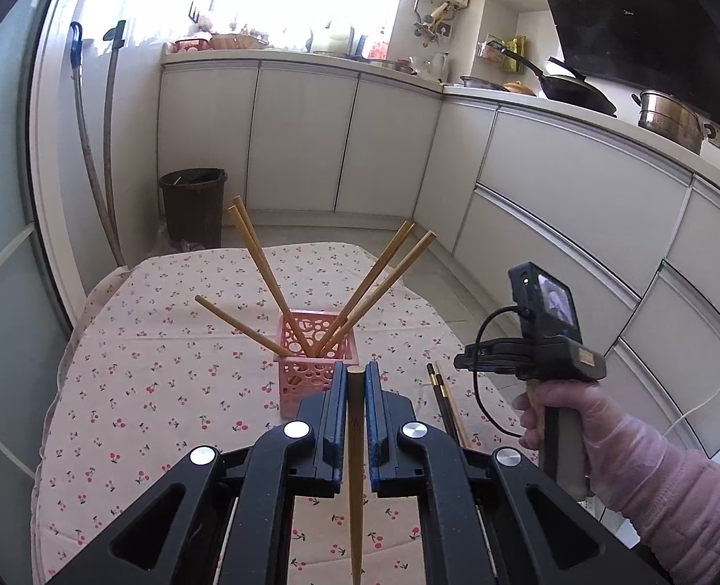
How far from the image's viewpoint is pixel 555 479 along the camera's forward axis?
157mm

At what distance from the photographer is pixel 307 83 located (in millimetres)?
953

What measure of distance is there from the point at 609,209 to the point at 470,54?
1327 millimetres

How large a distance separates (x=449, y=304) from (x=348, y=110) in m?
0.862

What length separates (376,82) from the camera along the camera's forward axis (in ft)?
3.346

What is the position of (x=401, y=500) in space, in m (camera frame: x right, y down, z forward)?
(0.042, 0.207, 0.248)

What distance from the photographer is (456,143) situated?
1.083 meters

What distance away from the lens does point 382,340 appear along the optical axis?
44.5 cm

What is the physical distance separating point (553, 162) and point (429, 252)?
2.494 ft

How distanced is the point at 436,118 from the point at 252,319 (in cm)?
122.8

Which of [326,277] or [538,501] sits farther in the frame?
[326,277]

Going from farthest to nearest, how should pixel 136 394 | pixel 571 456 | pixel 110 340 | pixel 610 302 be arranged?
pixel 610 302 → pixel 110 340 → pixel 136 394 → pixel 571 456

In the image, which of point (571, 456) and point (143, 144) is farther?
point (143, 144)

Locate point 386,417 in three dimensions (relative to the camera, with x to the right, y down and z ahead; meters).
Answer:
(0.008, 0.038, 0.086)

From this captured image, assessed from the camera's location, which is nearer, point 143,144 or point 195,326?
point 195,326

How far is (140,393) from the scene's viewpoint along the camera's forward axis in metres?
0.277

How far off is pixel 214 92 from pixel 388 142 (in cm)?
76.1

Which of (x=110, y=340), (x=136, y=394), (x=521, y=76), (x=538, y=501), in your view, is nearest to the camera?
(x=538, y=501)

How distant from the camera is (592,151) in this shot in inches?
21.15

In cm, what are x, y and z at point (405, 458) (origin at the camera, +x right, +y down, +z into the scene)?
(1.2, 4.4, 7.1)

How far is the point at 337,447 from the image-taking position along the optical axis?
0.072m

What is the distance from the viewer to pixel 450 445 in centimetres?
7.0

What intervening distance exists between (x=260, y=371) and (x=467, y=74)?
1.754 m
